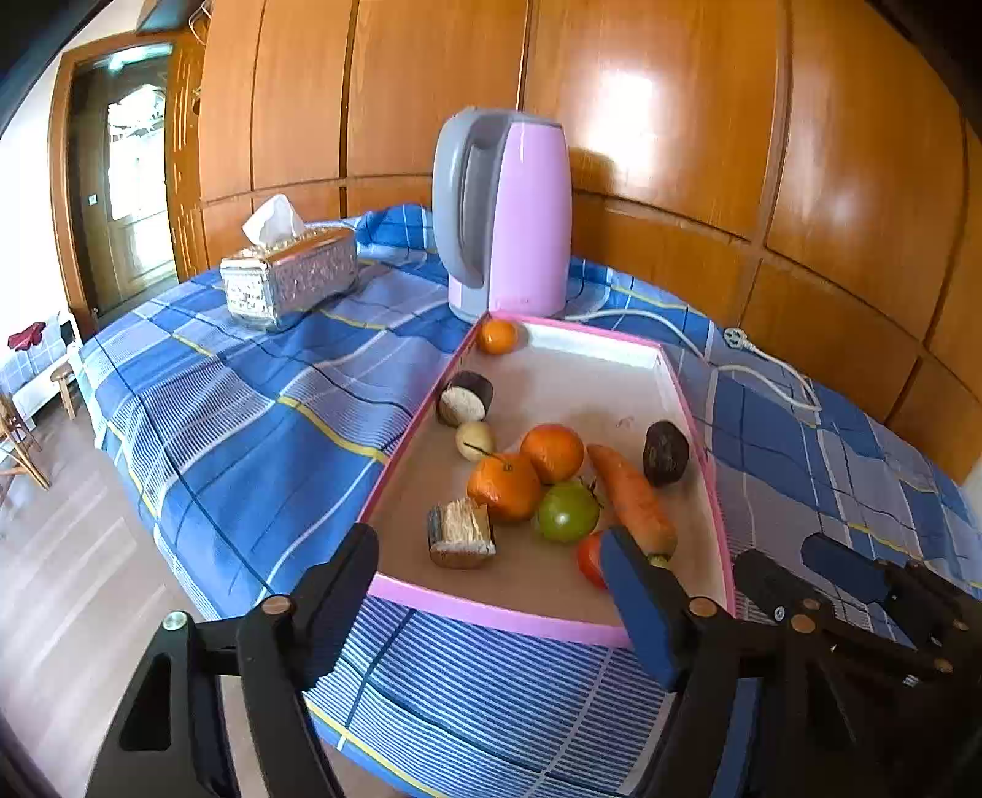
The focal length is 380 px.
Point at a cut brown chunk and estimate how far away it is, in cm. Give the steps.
Location: (461, 534)
Edges: (427, 542), (491, 527)
Size in pixels = sqrt((491 - 427)^2 + (542 - 527)^2) = 66 px
Real size ≈ 3.0 cm
Depth = focal length * real size / size in pixels = 380 * 3.0 / 66 = 17.3 cm
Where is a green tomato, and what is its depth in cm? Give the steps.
Location: (568, 513)
Edges: (539, 532), (594, 494)
Size in pixels = sqrt((594 - 539)^2 + (532 - 494)^2) = 67 px
Real size ≈ 3.4 cm
Depth = focal length * real size / size in pixels = 380 * 3.4 / 67 = 19.3 cm
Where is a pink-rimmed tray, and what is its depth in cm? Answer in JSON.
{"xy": [491, 614], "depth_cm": 14.1}
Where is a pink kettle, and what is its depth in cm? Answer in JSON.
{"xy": [510, 221], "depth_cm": 32.8}
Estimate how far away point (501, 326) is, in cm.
34.3
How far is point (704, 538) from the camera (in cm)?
18.4
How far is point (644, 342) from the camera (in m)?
0.345
